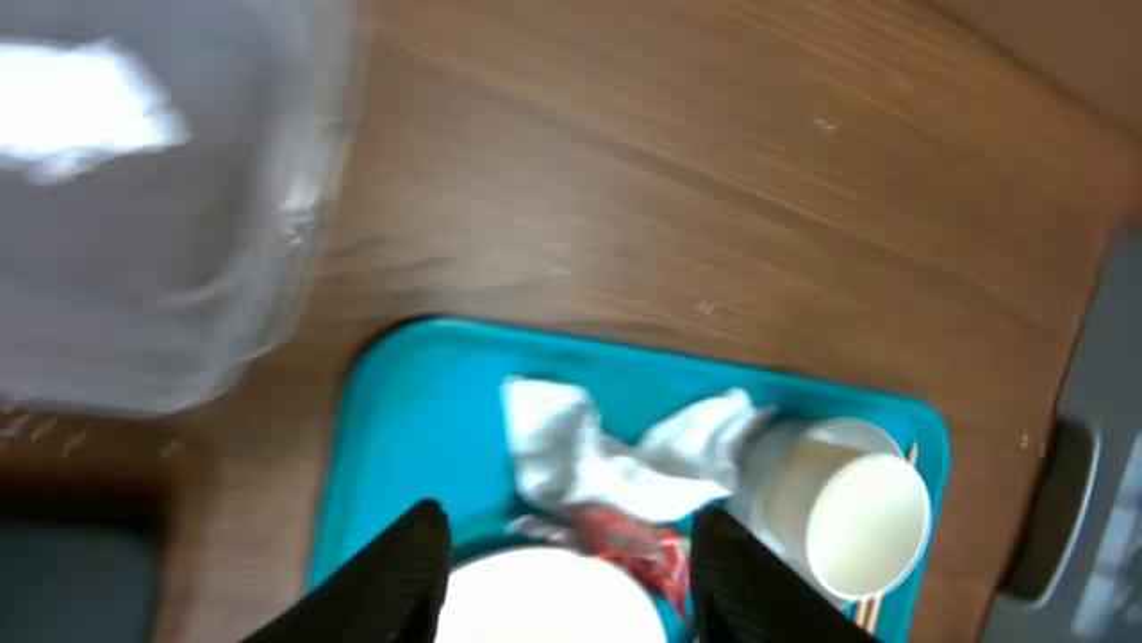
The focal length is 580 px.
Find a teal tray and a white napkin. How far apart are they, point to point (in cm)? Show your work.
Teal tray: at (422, 440), depth: about 30.6 cm
White napkin: at (661, 479), depth: about 29.8 cm
Offset in the image plane: about 12.6 cm
Depth offset = 30.6 - 29.8 = 0.8 cm
Distance = sqrt(offset in the image plane^2 + depth offset^2) = sqrt(12.6^2 + 0.8^2) = 12.6 cm
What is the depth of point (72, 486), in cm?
25.9
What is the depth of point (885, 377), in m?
0.409
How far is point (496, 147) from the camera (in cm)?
30.0
